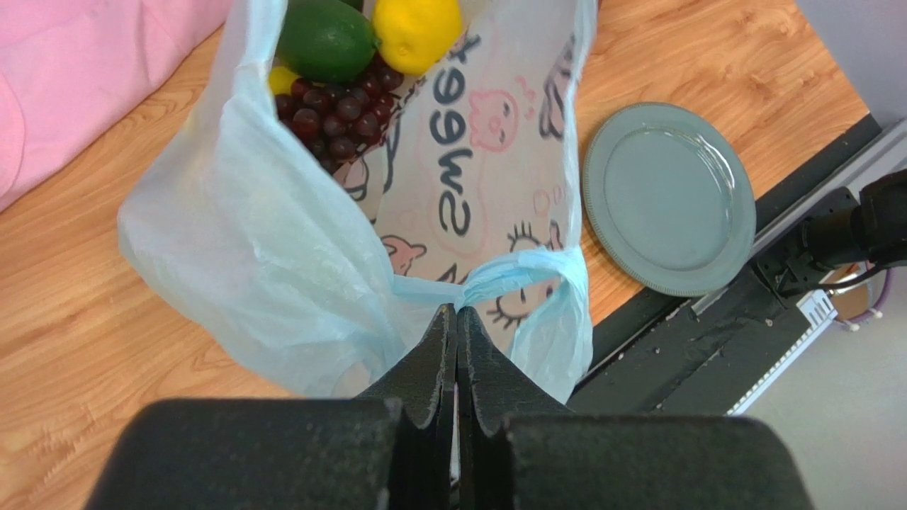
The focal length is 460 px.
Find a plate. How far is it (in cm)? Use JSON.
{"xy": [668, 196], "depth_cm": 51.1}
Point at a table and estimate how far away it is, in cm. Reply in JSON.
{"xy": [64, 319], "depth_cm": 34.8}
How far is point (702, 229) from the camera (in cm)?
51.2
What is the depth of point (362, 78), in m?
0.393
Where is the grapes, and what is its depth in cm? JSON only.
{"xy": [335, 106], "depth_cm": 38.2}
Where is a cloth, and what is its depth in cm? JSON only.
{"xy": [85, 64], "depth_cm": 37.1}
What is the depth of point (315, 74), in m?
0.373
